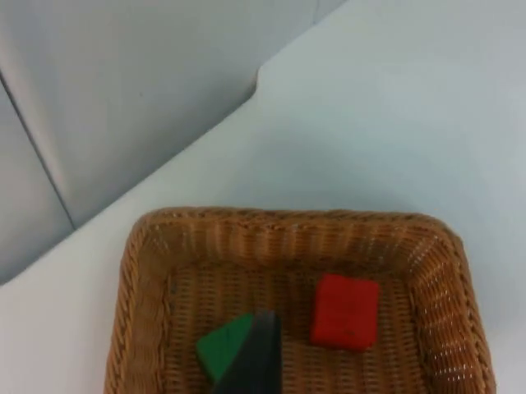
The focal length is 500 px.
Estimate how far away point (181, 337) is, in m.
0.443
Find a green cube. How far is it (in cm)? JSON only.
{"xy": [218, 348], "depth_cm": 38.9}
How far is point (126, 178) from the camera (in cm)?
55.7
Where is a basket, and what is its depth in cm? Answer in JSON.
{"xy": [200, 267], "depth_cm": 47.5}
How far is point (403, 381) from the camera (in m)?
0.441
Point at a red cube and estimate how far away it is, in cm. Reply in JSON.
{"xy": [346, 308], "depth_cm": 41.3}
